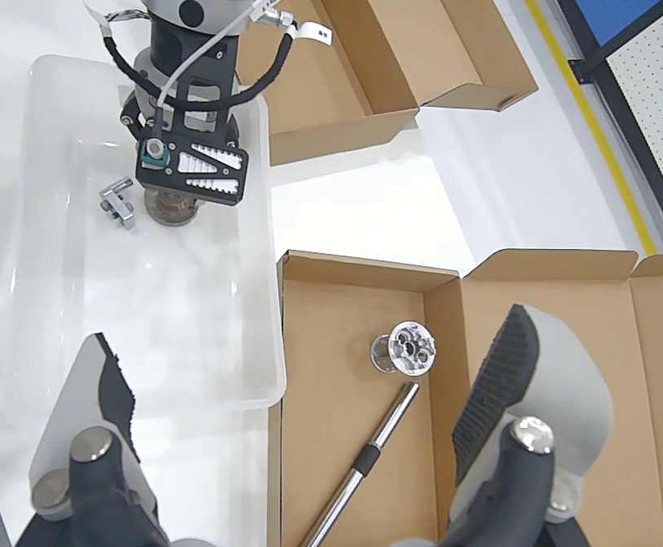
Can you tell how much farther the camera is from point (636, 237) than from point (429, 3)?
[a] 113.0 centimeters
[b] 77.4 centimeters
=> [a] 113.0 centimeters
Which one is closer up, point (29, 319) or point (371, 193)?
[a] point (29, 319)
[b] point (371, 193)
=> [a] point (29, 319)
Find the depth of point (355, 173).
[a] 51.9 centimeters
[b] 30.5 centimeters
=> [a] 51.9 centimeters
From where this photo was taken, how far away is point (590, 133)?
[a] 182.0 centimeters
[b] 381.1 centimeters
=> [a] 182.0 centimeters
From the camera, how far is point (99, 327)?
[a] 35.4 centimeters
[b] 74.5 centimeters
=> [a] 35.4 centimeters
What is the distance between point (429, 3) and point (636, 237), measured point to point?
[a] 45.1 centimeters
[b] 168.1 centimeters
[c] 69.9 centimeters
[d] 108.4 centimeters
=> [b] 168.1 centimeters
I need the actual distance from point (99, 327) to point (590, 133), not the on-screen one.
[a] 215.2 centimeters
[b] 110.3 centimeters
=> [a] 215.2 centimeters
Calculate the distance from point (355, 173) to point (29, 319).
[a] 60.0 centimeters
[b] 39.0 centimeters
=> [b] 39.0 centimeters
